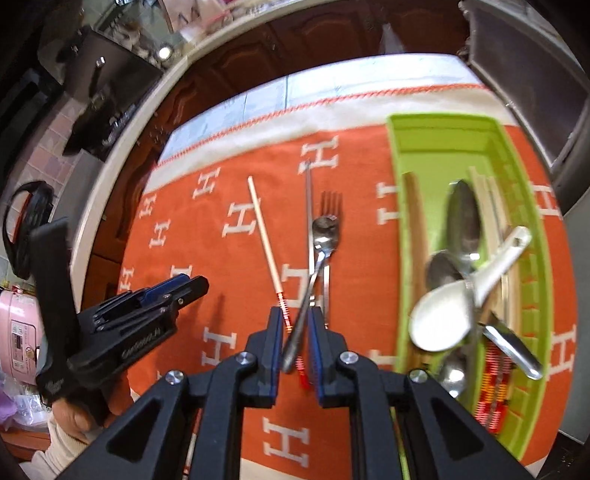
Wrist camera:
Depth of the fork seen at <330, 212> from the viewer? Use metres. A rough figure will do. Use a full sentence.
In this image, the depth of the fork seen at <330, 212> is roughly 0.22 m.
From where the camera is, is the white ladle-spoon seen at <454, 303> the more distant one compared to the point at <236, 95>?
no
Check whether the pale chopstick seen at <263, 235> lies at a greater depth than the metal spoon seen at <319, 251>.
yes
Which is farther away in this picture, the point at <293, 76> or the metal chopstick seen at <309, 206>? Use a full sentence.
In terms of distance to the camera, between the point at <293, 76> and the metal chopstick seen at <309, 206> the larger belongs to the point at <293, 76>.
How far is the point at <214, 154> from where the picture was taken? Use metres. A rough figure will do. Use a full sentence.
Along the camera's viewing axis, the point at <214, 154> is 0.34 m out.
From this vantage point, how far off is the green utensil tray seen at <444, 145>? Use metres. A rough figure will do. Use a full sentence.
The camera depth at the green utensil tray seen at <444, 145> is 0.18 m.
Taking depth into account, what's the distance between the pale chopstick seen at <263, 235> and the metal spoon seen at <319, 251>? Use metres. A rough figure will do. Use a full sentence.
Taking depth into account, the pale chopstick seen at <263, 235> and the metal spoon seen at <319, 251> are 0.06 m apart.
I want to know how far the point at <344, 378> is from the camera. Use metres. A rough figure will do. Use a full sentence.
The point at <344, 378> is at a depth of 0.07 m.
